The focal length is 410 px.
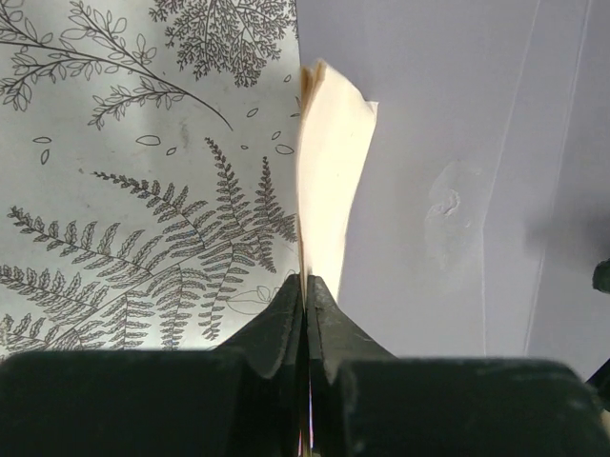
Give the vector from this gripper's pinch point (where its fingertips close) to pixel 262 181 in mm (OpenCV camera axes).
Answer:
(-19, -42, 38)

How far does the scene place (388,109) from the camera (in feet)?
0.69

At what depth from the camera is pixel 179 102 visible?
6.09 inches

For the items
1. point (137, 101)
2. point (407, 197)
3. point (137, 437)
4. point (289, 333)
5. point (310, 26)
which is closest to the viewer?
point (137, 437)

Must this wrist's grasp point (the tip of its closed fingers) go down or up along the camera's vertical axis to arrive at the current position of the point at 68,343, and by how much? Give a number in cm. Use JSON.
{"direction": "down", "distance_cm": 2.6}

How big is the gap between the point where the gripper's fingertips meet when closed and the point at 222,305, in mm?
68

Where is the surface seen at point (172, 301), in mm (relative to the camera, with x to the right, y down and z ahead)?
(-59, 33, 184)

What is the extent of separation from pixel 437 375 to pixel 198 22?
0.15 meters

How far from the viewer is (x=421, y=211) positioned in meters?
0.26

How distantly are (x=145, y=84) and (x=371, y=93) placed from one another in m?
0.11

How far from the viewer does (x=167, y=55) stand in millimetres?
147

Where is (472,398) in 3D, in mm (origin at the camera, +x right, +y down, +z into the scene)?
(13, 13, 31)

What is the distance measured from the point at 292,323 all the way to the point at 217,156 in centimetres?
9.6

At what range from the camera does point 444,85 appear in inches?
8.85

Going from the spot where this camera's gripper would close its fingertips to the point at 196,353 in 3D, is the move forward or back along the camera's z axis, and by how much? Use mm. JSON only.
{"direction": "back", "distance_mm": 115}

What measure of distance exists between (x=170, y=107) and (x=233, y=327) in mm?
112

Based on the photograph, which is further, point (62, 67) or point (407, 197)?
point (407, 197)

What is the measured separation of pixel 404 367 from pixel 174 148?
0.15 metres

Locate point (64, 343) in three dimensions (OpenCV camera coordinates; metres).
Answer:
(-0.097, 0.046, 0.164)

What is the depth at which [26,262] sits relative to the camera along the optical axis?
146 millimetres

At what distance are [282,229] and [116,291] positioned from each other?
0.08 m

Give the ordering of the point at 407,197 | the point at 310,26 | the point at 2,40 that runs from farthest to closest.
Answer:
the point at 407,197 > the point at 310,26 > the point at 2,40

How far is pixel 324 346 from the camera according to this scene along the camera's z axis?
82 millimetres

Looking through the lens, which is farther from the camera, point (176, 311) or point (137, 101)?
point (176, 311)

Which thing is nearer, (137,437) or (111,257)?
(137,437)

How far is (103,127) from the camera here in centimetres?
14.4

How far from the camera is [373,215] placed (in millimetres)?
237
